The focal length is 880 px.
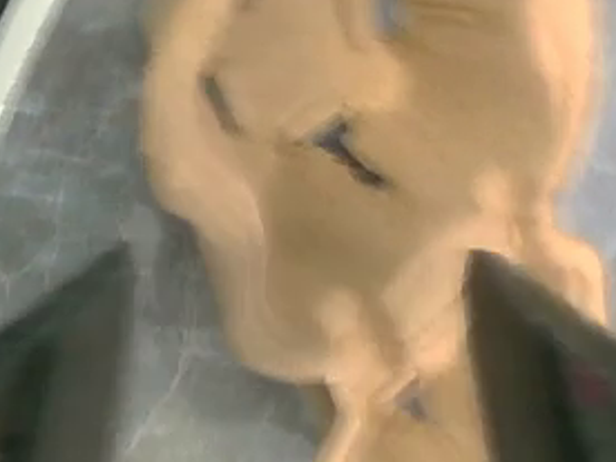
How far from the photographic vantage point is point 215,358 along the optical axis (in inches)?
9.09

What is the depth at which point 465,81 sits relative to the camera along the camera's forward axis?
8.01 inches

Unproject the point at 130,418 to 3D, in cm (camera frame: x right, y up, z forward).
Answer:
(-4.4, -4.6, 22.2)

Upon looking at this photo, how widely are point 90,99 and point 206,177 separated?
0.146 feet

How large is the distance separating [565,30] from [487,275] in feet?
0.237

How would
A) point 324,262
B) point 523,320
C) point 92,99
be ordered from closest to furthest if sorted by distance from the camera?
point 523,320 < point 92,99 < point 324,262

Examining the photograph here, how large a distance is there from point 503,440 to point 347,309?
65 mm

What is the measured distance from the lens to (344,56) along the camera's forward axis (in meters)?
0.206

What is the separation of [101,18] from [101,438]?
0.264 ft

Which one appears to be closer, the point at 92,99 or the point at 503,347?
the point at 503,347

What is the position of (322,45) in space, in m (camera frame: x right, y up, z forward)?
(0.003, 0.043, 0.200)

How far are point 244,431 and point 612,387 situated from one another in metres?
0.174

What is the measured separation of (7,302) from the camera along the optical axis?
185 millimetres

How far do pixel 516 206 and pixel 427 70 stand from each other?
39 mm

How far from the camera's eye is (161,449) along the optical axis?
23.5 centimetres

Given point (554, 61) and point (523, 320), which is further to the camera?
point (554, 61)

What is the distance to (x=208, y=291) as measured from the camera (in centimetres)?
21.8

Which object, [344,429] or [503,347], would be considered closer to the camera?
[503,347]

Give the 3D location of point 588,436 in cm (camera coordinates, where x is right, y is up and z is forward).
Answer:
(2.9, -2.1, 9.1)

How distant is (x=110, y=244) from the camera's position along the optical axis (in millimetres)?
193

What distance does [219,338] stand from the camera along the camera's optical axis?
0.228 metres

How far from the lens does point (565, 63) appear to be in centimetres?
18.9

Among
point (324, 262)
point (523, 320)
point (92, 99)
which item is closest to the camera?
point (523, 320)
